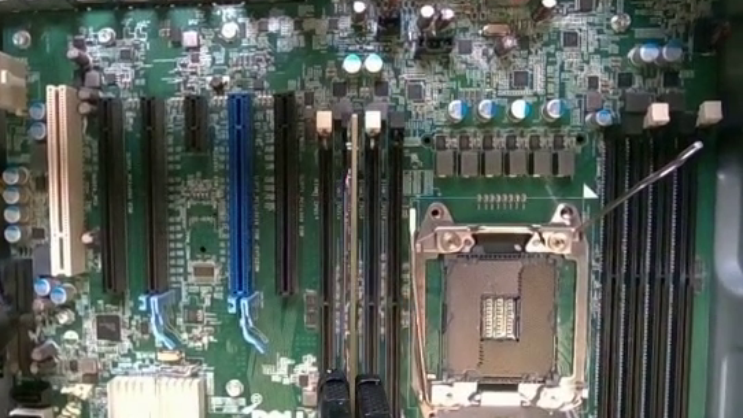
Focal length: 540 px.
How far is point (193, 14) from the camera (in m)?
0.25
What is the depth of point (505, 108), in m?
0.24
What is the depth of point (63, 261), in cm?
24.3
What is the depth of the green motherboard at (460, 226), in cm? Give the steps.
True size ≈ 31.0 cm
Opposite edges: (28, 219), (711, 231)
Apparent size = √((711 − 28)² + (231 − 219)²) = 683 px
Distance = focal length × true size / apparent size = 540 × 31.0 / 683 = 24.5 cm
